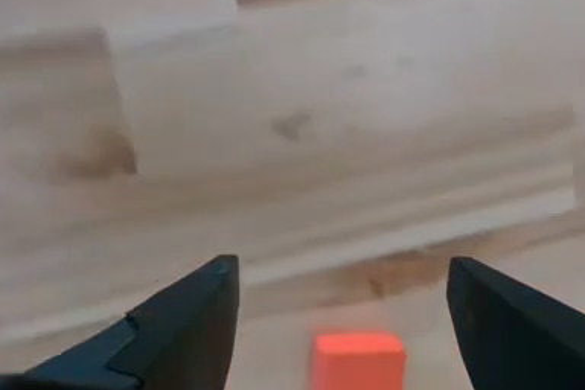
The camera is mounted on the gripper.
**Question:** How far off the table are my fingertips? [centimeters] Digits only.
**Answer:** 6.0

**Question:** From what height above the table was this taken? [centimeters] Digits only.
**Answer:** 16.0

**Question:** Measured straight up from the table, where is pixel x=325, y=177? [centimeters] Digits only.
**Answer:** 0.0

